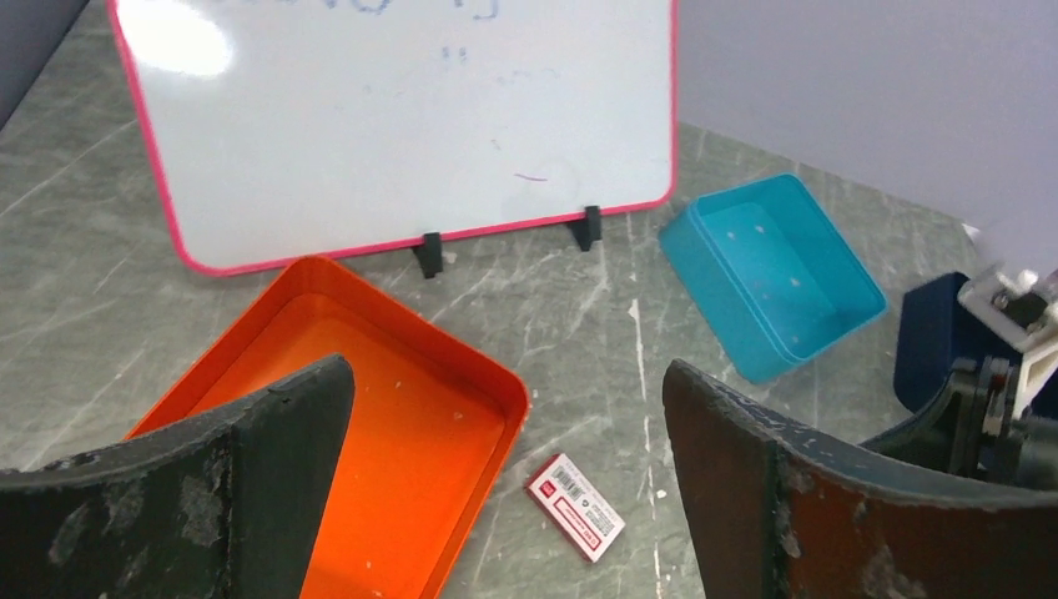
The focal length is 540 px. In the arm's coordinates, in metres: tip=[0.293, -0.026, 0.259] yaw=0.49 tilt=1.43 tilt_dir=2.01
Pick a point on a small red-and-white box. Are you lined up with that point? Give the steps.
Small red-and-white box: at (563, 493)
Spot straight below the gripper: (381, 510)
Offset right in the picture ~ 0.123 m
Offset up in the picture ~ 0.018 m
Picture right, in the arm's axes = (cos(yaw), sin(yaw)) = (cos(0.49), sin(0.49)) = (0.882, 0.471)
Picture up, in the arm's axes = (-sin(yaw), cos(yaw)) = (-0.471, 0.882)
Move = offset right * picture right + offset up * picture up = 0.123 * (0.882, 0.471) + 0.018 * (-0.471, 0.882) = (0.100, 0.074) m
New position = tip + move = (0.293, -0.026) + (0.100, 0.074) = (0.393, 0.048) m
Distance to move = sqrt(0.100**2 + 0.074**2) = 0.124 m
Lined up (within 0.02 m)? 0.124 >= 0.02, so no
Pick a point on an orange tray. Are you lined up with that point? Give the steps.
Orange tray: at (442, 402)
Spot straight below the gripper: (381, 510)
Offset right in the picture ~ 0.032 m
Offset up in the picture ~ 0.078 m
Picture right, in the arm's axes = (cos(yaw), sin(yaw)) = (cos(0.49), sin(0.49)) = (0.882, 0.471)
Picture up, in the arm's axes = (-sin(yaw), cos(yaw)) = (-0.471, 0.882)
Move = offset right * picture right + offset up * picture up = 0.032 * (0.882, 0.471) + 0.078 * (-0.471, 0.882) = (-0.009, 0.084) m
New position = tip + move = (0.293, -0.026) + (-0.009, 0.084) = (0.284, 0.058) m
Distance to move = sqrt((-0.009)**2 + 0.084**2) = 0.084 m
Lined up (within 0.02 m)? 0.084 >= 0.02, so no
